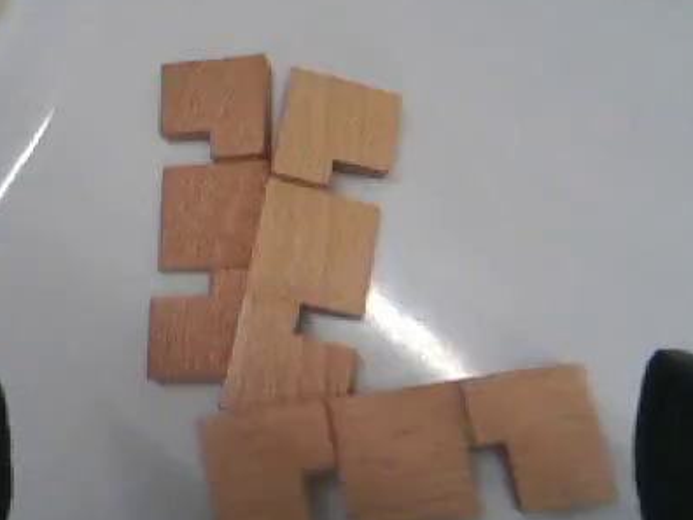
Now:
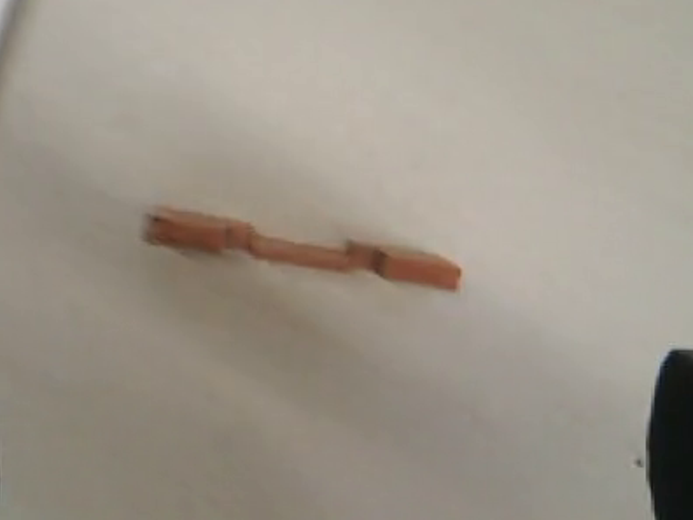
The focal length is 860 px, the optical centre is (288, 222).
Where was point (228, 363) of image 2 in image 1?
out of view
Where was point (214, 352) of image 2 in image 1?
out of view
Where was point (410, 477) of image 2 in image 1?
out of view
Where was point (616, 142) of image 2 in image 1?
out of view
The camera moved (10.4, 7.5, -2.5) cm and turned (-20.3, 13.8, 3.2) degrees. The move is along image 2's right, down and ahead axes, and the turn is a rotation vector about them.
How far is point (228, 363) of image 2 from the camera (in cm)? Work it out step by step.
Match in image 1: out of view, so can't triangulate
Depth by eye ≈ 22.5 cm
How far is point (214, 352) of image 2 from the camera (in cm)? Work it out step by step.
Match in image 1: out of view, so can't triangulate
Depth by eye ≈ 22.5 cm
